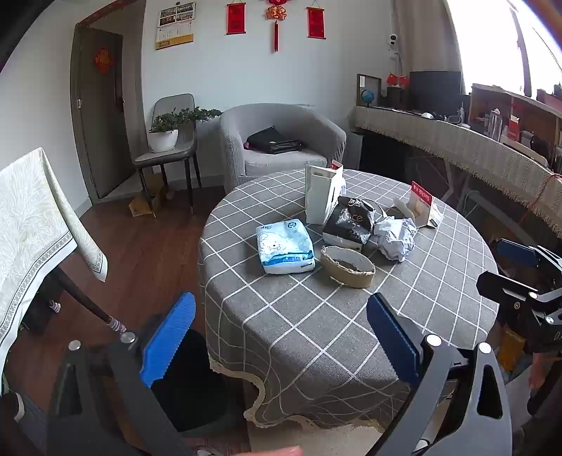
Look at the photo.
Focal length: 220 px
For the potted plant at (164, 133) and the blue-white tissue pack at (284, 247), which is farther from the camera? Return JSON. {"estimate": "potted plant"}
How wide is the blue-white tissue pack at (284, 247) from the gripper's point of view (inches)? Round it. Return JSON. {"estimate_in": 2}
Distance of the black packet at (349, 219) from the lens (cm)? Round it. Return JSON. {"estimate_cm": 26}
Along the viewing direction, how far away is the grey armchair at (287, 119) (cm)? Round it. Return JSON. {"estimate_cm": 142}
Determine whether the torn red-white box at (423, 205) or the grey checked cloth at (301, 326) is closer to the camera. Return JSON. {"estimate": "grey checked cloth"}
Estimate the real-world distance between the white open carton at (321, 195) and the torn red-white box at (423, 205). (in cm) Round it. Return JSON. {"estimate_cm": 18}
